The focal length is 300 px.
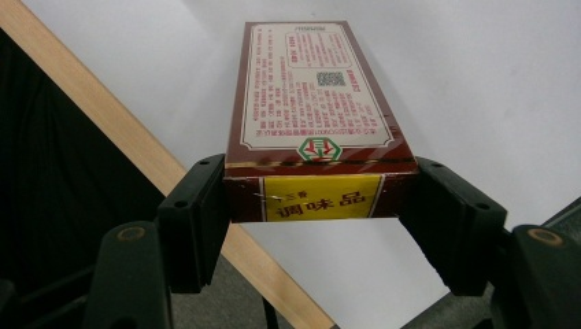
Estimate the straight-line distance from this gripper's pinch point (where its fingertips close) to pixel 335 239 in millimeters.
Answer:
160

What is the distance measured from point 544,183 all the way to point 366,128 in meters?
0.254

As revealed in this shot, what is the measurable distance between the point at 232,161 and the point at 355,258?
0.706ft

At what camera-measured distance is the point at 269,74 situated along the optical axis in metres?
0.115

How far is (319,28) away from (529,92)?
186 millimetres

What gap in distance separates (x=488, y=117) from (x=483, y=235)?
21.2 cm

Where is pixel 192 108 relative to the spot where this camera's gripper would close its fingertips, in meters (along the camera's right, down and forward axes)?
(-0.083, -0.049, 0.114)

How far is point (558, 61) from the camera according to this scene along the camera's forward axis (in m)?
0.227

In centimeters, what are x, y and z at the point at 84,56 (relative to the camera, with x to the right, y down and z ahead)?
(-14.9, -7.8, 21.5)

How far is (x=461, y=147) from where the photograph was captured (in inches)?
9.51

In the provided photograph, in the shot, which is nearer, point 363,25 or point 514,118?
point 363,25

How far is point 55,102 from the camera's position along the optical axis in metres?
0.298

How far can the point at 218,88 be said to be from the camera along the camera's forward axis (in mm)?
223

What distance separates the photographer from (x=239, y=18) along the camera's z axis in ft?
0.694

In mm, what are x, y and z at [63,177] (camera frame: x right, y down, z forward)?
(-228, 13, 297)

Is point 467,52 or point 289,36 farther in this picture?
point 467,52

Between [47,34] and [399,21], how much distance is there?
0.265 meters

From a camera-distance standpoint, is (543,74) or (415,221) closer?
(415,221)

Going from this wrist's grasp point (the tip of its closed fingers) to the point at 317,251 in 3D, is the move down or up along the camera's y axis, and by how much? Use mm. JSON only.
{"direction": "down", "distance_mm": 70}

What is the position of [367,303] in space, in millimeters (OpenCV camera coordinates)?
(73, 130, 277)

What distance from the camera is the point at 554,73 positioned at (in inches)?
9.03

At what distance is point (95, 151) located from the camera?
0.965 feet

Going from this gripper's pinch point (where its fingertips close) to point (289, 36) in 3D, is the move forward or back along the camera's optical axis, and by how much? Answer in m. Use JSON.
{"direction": "forward", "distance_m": 0.042}

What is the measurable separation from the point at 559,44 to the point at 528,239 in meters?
0.248

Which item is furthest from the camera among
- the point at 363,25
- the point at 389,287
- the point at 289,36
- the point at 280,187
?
the point at 389,287

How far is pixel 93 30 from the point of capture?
0.690 ft

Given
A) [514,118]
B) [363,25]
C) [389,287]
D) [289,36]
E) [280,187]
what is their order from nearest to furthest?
[280,187]
[289,36]
[363,25]
[514,118]
[389,287]
